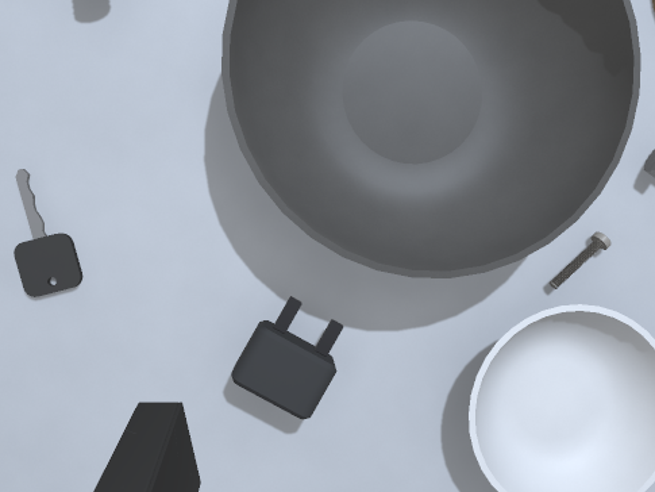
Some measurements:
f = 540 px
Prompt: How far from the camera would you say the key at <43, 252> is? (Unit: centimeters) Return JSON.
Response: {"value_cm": 24.9}

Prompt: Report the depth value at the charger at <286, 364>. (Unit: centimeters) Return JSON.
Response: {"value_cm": 23.6}

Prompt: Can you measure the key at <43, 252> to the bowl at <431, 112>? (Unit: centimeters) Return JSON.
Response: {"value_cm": 19.3}

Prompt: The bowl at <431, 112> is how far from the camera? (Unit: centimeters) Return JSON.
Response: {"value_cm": 25.8}

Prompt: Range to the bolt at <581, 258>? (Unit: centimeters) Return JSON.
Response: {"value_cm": 26.3}

